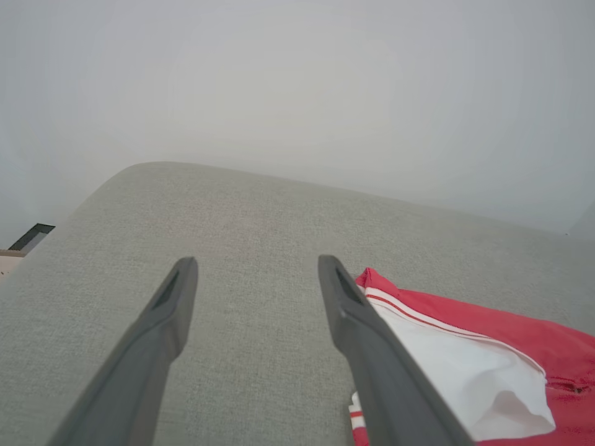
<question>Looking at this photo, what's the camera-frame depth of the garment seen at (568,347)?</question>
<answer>The garment seen at (568,347) sits about 30.7 centimetres away.</answer>
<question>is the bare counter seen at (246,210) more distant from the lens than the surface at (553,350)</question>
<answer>Yes.</answer>
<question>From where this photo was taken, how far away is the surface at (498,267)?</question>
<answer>Close to 39.6 centimetres.</answer>
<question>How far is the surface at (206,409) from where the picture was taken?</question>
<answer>Looks like 22.1 centimetres.</answer>
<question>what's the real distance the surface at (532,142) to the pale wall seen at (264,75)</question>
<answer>approx 55.5 centimetres</answer>
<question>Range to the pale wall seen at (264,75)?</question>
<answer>About 55.8 centimetres.</answer>
